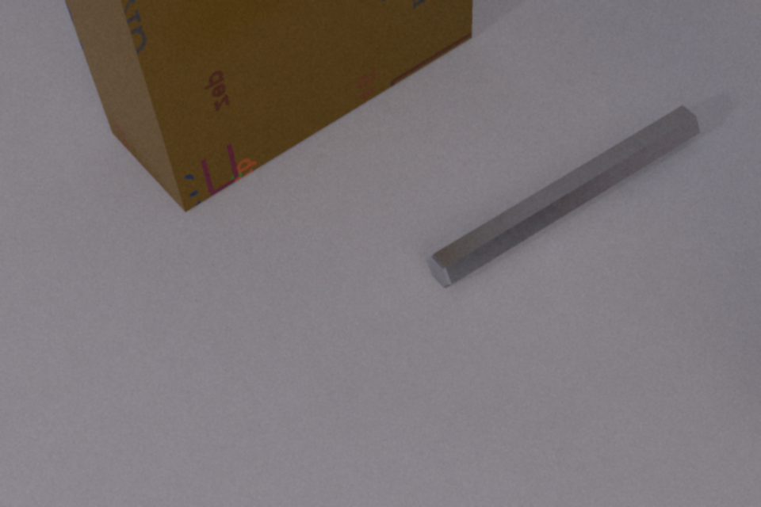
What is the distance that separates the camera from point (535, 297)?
0.249m

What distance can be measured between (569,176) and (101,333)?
0.117 metres

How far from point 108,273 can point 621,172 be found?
0.415ft

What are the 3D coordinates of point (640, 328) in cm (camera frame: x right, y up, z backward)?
(5.9, -1.7, -24.2)

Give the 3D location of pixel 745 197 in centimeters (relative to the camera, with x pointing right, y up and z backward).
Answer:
(8.9, 1.4, -26.4)

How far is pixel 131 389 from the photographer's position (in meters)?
0.239

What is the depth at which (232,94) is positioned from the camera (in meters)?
0.253

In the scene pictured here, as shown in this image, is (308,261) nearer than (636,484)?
No

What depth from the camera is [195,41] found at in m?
0.235

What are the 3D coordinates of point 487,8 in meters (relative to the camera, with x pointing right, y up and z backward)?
(0.031, 0.071, -0.310)

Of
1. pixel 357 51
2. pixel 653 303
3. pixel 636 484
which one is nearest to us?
pixel 636 484

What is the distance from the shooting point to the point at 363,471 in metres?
0.225

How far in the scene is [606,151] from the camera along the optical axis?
0.865ft

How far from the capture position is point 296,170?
27.6 cm

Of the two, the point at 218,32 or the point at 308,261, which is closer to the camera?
the point at 218,32

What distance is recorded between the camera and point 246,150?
0.269m

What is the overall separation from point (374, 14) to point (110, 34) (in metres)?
0.067

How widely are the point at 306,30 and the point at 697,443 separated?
128 millimetres

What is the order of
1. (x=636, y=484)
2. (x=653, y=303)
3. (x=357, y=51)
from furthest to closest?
1. (x=357, y=51)
2. (x=653, y=303)
3. (x=636, y=484)

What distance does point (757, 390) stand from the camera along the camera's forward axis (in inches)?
9.12

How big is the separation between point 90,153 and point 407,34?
89mm

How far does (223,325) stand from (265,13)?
7.2 centimetres

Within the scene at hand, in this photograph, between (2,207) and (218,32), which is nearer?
(218,32)
